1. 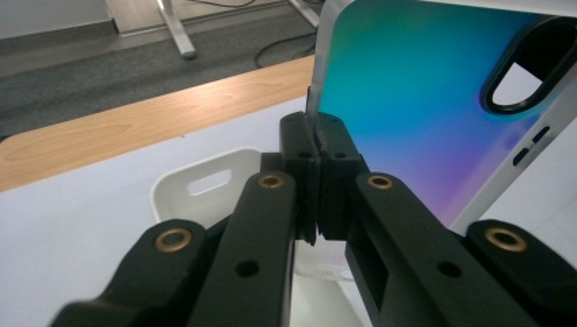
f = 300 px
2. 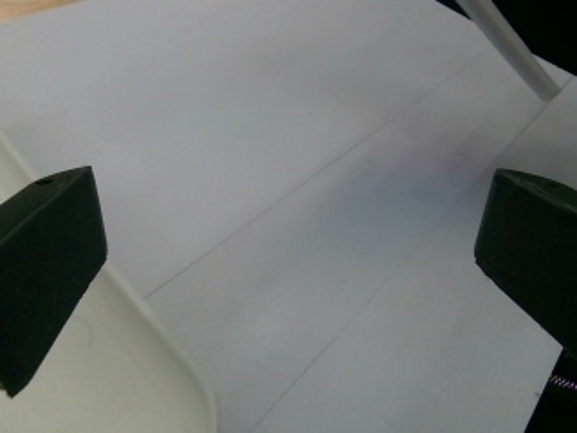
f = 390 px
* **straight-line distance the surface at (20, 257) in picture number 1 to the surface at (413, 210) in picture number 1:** 34.5 centimeters
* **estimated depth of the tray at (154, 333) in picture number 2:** 12.7 centimeters
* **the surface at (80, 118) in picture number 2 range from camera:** 29.0 centimeters
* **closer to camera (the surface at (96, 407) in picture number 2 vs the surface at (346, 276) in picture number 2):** the surface at (96, 407) in picture number 2
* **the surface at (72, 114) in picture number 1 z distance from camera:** 115.5 centimeters
